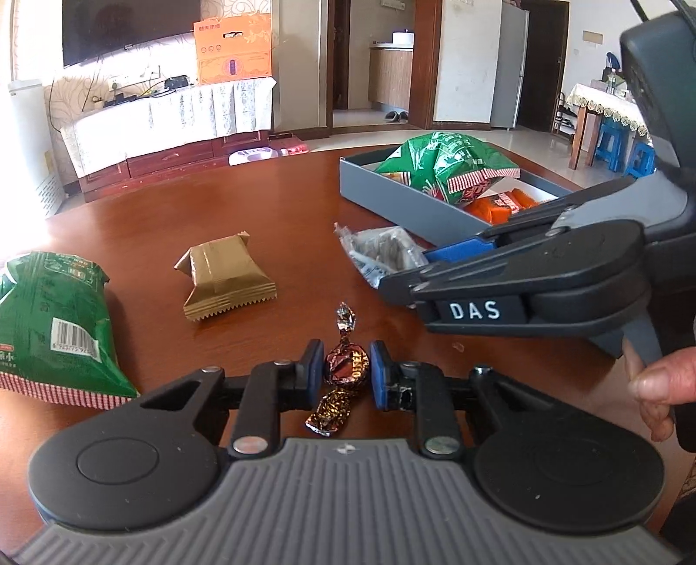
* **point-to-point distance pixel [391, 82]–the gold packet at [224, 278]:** 3800 millimeters
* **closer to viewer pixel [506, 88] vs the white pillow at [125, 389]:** no white pillow in this image
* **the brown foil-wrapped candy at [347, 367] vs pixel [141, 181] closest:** the brown foil-wrapped candy at [347, 367]
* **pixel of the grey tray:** [392, 198]
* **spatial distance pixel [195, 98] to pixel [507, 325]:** 1923 millimeters
